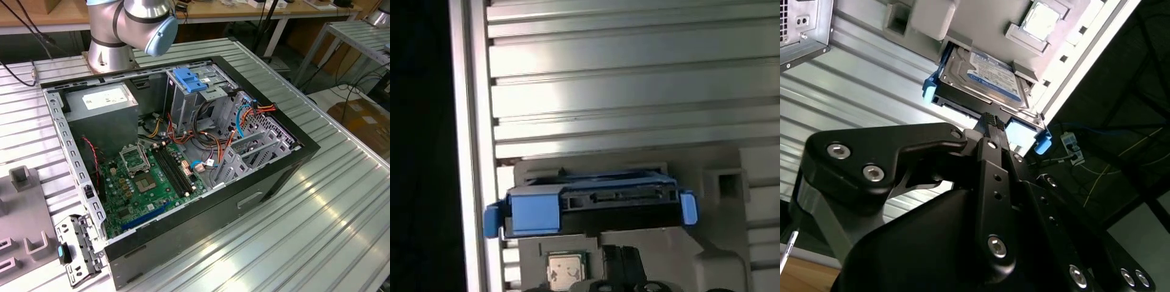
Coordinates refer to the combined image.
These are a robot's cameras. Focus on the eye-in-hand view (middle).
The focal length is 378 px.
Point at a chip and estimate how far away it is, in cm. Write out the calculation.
Location: (567, 270)
Endpoints: (547, 271), (588, 271)
Apparent span = 588 - 547 = 41 px
True span ~ 3.7 cm
Distance = focal length * true span / apparent span = 378 * 3.7 / 41 = 34.1 cm
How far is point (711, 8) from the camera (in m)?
0.374
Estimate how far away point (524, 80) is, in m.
0.371
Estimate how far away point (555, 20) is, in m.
0.373
